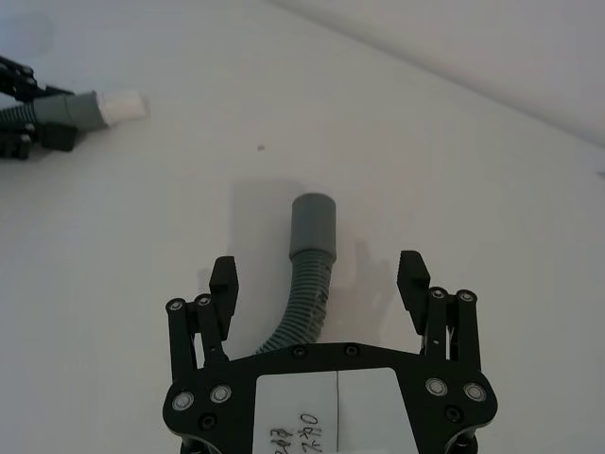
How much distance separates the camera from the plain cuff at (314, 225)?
It's 20.7 centimetres away.

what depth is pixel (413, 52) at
Close to 33.5 centimetres.

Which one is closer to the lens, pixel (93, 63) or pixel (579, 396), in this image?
Looks like pixel (579, 396).

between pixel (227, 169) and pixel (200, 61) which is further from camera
The farther one is pixel (200, 61).

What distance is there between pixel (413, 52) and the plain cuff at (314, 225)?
Estimated: 22.3 centimetres.

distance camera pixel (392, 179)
Looks like 26.5 centimetres.

